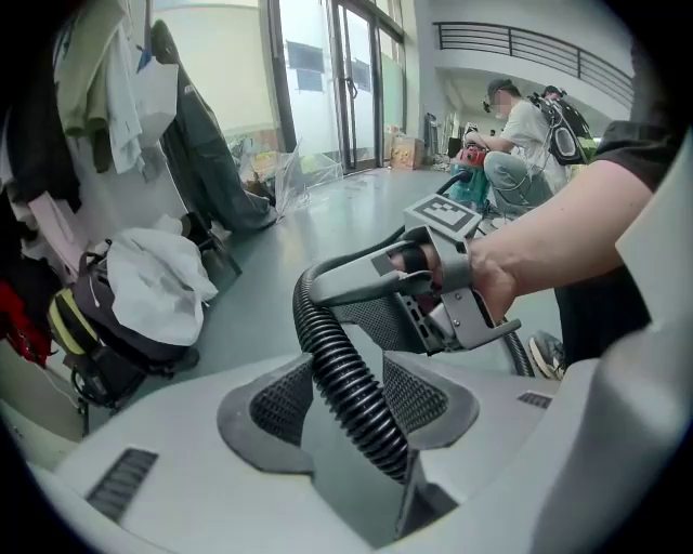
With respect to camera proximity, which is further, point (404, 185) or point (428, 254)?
point (404, 185)

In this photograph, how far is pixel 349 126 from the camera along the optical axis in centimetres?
153.9

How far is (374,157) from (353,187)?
1.206 metres

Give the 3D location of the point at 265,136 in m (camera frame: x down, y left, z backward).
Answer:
(-1.154, 0.669, -1.054)

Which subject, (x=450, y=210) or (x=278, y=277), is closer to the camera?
(x=450, y=210)

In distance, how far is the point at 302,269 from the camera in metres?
0.663

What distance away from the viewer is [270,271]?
67.3cm

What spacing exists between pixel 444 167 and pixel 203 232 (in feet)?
11.285

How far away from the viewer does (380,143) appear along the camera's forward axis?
2040mm

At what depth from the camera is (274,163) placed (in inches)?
39.92

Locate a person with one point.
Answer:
(520,141)

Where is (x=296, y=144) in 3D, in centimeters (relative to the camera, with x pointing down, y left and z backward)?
(-118.3, 45.1, -122.9)

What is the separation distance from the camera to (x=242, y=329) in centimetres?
47.4

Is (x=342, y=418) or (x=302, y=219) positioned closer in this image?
(x=342, y=418)

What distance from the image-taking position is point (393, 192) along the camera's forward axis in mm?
1350

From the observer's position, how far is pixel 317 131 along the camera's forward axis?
1.352 meters

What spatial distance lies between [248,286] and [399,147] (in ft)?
9.366

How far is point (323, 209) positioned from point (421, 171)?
2.064m

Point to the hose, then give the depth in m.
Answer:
(336,357), 0.108 m
